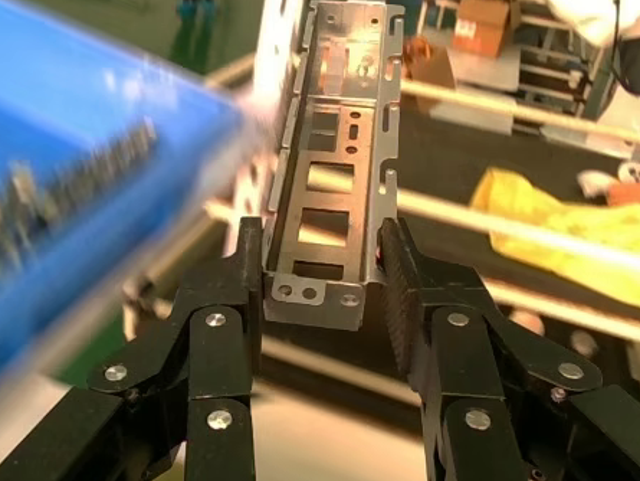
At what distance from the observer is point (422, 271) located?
0.141 m

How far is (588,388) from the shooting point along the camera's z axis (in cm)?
10.6

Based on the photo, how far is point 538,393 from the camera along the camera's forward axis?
0.110 m

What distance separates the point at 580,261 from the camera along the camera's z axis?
3.271 feet

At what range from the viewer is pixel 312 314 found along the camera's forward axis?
0.161 metres

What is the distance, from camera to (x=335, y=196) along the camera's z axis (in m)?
0.182

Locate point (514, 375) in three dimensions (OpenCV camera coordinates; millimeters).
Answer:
(35, 24, 116)

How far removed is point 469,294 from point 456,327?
0.015m

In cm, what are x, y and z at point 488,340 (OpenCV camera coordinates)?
(3.1, 1.8, 11.6)

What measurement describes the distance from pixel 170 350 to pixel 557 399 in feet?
0.222

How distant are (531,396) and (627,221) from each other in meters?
1.054

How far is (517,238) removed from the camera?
103.0 cm

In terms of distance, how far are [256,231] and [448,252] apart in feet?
2.850

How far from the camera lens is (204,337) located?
0.377ft

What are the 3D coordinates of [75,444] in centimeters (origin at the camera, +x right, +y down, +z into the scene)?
(-3.6, 3.0, 8.9)

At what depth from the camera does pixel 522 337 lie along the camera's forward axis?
0.395 feet

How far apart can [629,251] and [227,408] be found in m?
1.037
